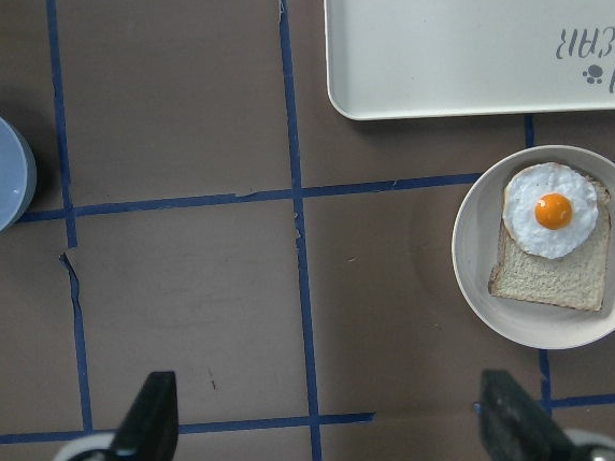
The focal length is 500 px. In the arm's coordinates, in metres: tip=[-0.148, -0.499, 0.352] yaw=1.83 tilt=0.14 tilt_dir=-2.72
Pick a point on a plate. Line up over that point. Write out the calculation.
Plate: at (471, 256)
Where the gripper would land: (308, 267)
Offset right in the image ≈ 0.165 m
Offset up in the image ≈ 0.009 m
Image right, in the arm's axes = (cos(yaw), sin(yaw)) = (cos(1.83), sin(1.83)) = (-0.256, 0.967)
Image up, in the arm's axes = (-sin(yaw), cos(yaw)) = (-0.967, -0.256)
Move = offset right × image right + offset up × image up = 0.165 × (-0.256, 0.967) + 0.009 × (-0.967, -0.256) = (-0.051, 0.157) m
Target = tip + move = (-0.148, -0.499) + (-0.051, 0.157) = (-0.199, -0.342) m
Length of the move = √((-0.051)² + 0.157²) = 0.165 m
Lined up before the move (within 0.02 m)? 0.165 ≥ 0.02, so no
